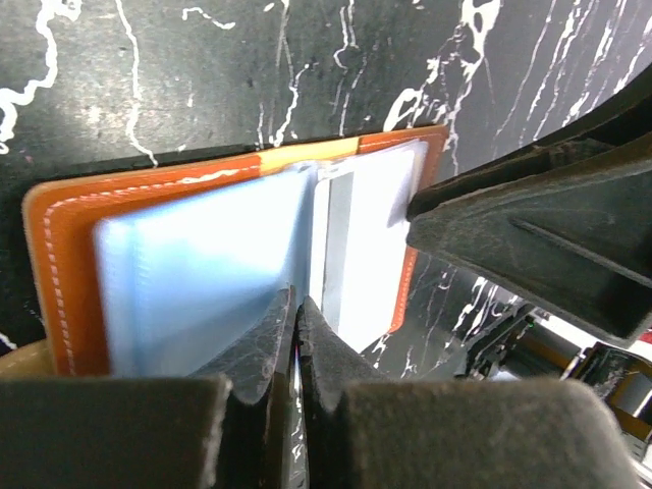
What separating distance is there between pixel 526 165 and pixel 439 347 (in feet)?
0.657

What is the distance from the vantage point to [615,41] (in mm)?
294

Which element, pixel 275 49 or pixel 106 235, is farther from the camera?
pixel 275 49

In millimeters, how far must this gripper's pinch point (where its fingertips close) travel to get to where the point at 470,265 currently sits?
65

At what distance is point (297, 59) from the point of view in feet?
0.391

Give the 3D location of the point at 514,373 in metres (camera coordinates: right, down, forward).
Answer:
(0.198, 0.135, 0.469)

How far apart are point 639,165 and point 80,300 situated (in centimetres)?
15.3

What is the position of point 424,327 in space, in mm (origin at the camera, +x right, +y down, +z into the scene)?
(64, 54, 292)

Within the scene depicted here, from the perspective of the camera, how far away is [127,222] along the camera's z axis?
0.093 metres

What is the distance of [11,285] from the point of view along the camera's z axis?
9.2 cm

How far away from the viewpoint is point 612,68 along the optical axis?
12.49 inches

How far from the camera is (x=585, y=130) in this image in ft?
0.534

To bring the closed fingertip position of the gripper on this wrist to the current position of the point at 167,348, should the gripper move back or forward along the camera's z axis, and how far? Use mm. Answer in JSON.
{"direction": "back", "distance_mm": 34}

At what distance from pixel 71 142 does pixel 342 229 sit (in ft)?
0.301

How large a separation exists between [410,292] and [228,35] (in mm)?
178

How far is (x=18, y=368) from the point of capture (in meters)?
0.097

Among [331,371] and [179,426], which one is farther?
[331,371]

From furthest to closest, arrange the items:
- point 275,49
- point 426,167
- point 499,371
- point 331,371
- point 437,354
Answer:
point 499,371 > point 437,354 > point 426,167 > point 275,49 > point 331,371

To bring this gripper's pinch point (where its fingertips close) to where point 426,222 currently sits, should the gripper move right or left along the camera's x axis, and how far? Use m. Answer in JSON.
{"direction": "right", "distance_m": 0.046}

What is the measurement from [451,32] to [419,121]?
0.109 feet

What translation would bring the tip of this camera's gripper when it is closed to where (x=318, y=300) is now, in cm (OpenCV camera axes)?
(0.8, 0.1, 1.6)

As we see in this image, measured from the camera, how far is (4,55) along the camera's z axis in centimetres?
7.3

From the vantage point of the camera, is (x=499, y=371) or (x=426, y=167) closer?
(x=426, y=167)

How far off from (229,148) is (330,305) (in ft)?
0.260

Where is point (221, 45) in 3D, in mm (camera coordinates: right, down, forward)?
(-24, -47, 102)

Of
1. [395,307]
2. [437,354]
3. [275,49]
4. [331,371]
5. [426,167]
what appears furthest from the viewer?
[437,354]

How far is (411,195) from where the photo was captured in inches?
7.21
